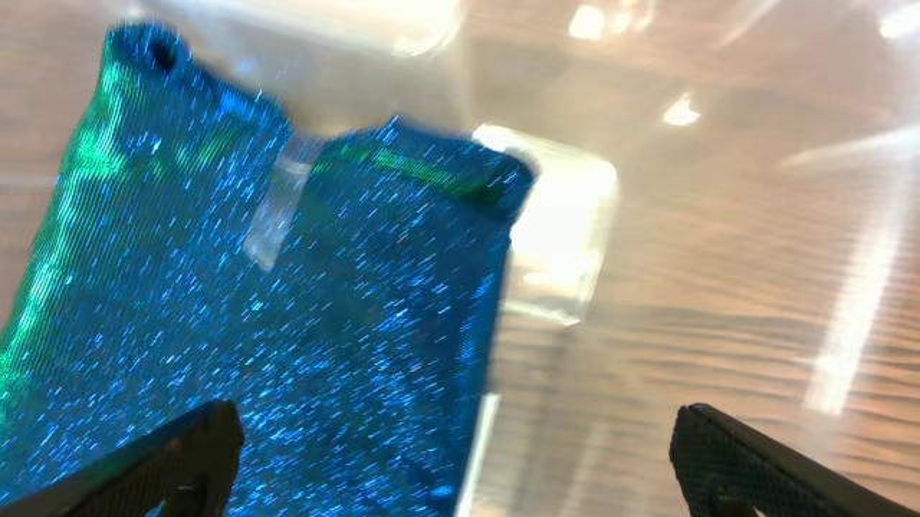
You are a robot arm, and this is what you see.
Query: What is the separation between the fingertips and the glittery blue cloth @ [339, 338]?
A. 0.168 m B. 0.083 m
Result: B
